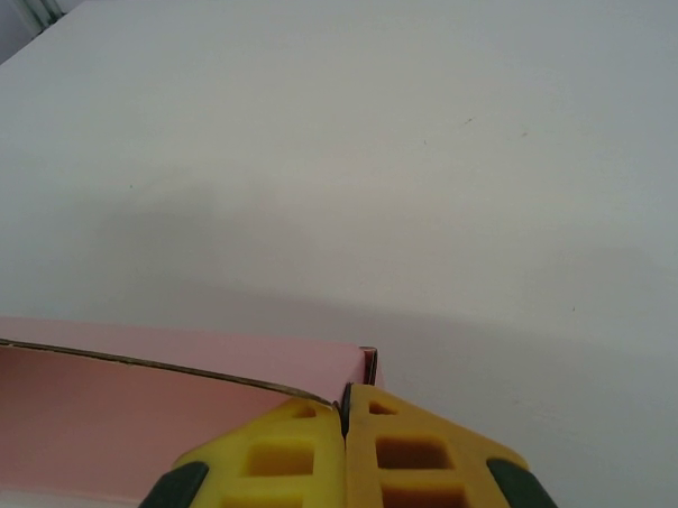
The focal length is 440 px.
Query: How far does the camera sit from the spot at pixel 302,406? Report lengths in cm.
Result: The spot at pixel 302,406 sits about 8.3 cm away.
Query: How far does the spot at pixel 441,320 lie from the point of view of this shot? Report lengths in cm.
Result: It's about 22.3 cm away.
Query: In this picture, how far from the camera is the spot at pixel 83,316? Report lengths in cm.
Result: 25.7 cm or so.
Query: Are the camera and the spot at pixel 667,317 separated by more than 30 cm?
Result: No.
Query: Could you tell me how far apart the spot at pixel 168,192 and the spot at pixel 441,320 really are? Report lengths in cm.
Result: ~21.2 cm
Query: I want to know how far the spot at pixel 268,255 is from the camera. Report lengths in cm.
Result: 26.6 cm or so.
